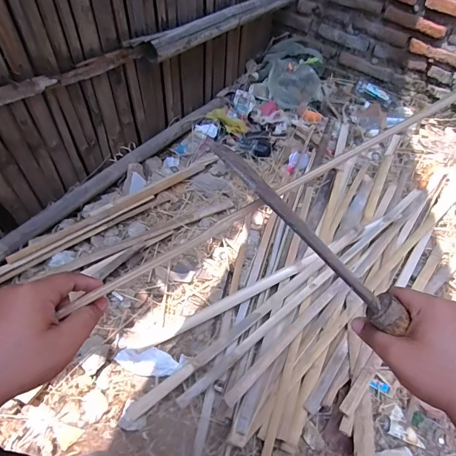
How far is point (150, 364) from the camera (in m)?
0.763
